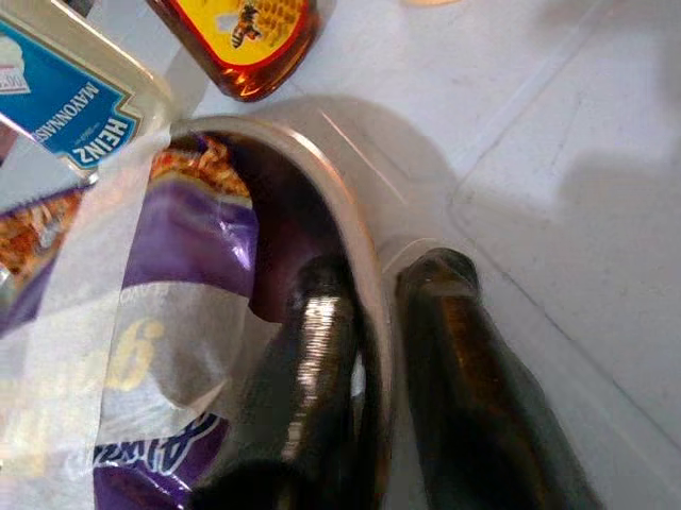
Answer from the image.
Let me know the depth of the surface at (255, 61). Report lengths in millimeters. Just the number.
160
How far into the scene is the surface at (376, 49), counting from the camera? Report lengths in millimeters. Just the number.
147
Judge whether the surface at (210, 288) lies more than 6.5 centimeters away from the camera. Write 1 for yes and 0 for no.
1
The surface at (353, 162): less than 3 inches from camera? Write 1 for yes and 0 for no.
0
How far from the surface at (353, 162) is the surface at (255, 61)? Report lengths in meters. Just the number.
0.063
